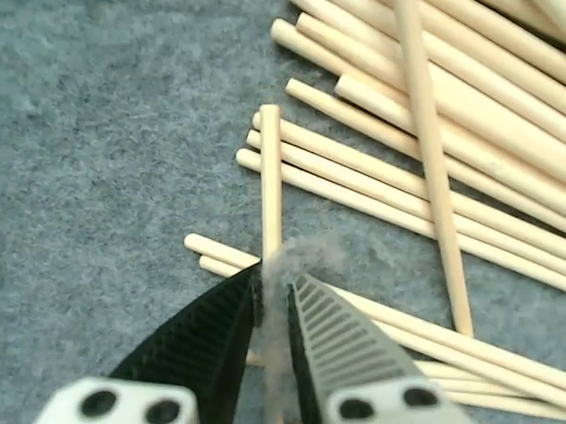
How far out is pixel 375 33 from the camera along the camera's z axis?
10.7cm

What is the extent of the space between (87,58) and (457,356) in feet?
0.503

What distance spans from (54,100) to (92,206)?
36 mm

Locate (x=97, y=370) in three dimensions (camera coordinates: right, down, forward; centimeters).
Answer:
(-7.7, 6.6, 16.8)

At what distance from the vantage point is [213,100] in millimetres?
123

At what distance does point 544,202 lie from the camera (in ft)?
0.397

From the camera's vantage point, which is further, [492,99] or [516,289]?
[516,289]

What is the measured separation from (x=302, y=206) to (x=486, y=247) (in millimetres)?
61

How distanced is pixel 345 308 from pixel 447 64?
0.235 feet

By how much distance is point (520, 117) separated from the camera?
0.370 ft

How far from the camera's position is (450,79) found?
0.110 m

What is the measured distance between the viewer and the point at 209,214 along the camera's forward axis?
13.7 cm

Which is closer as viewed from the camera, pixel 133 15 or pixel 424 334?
pixel 133 15

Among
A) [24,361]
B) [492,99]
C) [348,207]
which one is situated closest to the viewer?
[492,99]

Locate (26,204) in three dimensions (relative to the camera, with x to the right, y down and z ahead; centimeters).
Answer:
(-9.0, -0.3, 14.1)

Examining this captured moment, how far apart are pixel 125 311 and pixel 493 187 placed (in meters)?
0.137

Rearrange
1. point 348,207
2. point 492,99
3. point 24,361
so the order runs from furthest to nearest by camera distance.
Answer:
point 24,361 → point 348,207 → point 492,99

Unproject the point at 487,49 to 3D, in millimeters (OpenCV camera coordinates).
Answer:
(55, -44, 107)

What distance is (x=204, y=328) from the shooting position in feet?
0.331

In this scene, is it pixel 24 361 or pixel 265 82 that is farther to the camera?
pixel 24 361

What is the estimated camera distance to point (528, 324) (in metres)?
0.144

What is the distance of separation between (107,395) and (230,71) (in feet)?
0.295

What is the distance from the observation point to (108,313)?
0.156 m
